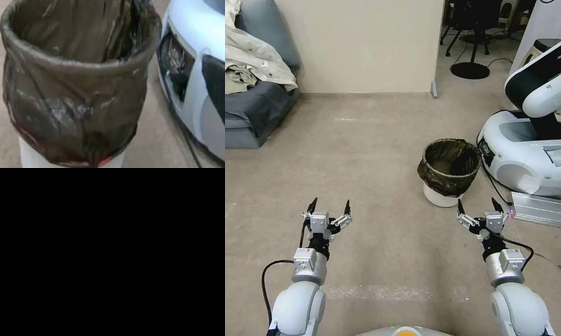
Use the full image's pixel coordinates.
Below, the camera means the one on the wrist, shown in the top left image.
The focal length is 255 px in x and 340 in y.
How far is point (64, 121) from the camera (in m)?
0.345
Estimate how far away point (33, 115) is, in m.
0.360
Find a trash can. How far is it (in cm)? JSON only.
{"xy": [77, 93], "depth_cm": 33.0}
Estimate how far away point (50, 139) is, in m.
0.356
